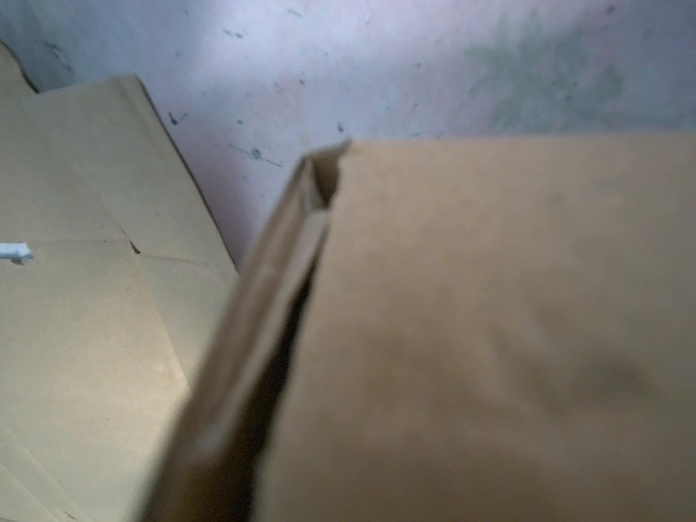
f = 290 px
Tell me the distance between the camera and the point at (119, 497).
(A) 0.450 meters
(B) 0.205 meters
B

Is it more than 0.048 meters from the camera to the point at (503, 47)?
(A) No
(B) Yes
B

How long would a straight line from the point at (503, 47) to the point at (467, 30) be? (Unit: m)
0.009 meters

Which is closer to where the photo was taken from, the point at (50, 443) or the point at (467, 30)?
(A) the point at (467, 30)
(B) the point at (50, 443)
A

